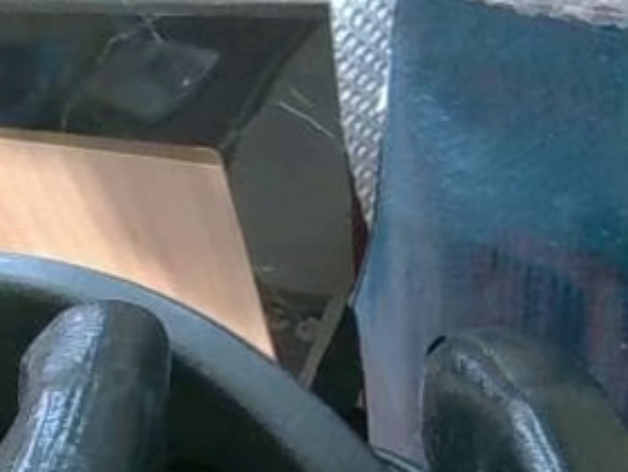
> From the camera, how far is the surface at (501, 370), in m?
0.084 m.
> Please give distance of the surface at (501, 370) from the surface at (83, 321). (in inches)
1.6 in.
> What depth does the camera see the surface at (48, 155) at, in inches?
22.1 in.
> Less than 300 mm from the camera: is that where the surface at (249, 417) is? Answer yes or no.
Yes.
